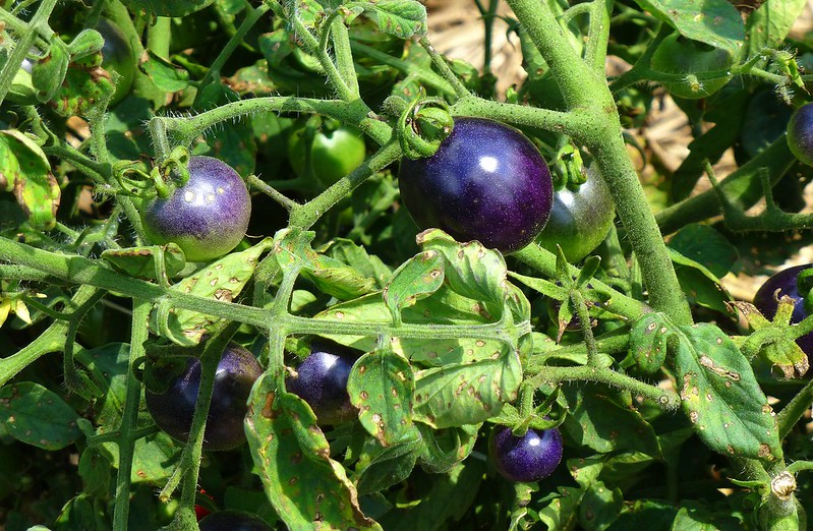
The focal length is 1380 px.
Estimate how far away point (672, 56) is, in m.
0.483
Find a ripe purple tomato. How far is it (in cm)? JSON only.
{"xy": [481, 185], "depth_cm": 39.4}
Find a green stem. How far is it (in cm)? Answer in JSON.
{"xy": [129, 415], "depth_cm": 40.0}
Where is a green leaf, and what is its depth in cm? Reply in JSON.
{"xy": [723, 395], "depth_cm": 38.6}
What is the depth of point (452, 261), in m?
0.367
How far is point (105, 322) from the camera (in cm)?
54.3
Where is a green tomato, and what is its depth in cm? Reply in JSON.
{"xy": [579, 218], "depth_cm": 45.4}
